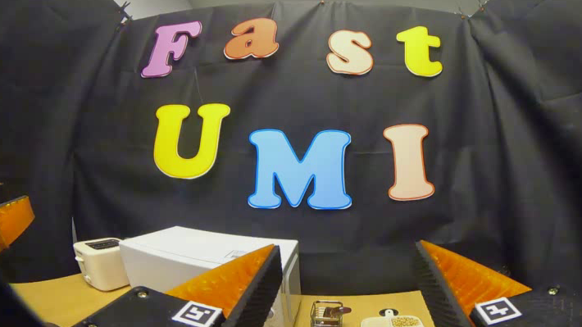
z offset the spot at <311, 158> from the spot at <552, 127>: 40.6 centimetres
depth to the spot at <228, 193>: 88.2 centimetres
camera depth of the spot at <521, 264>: 53.3 centimetres
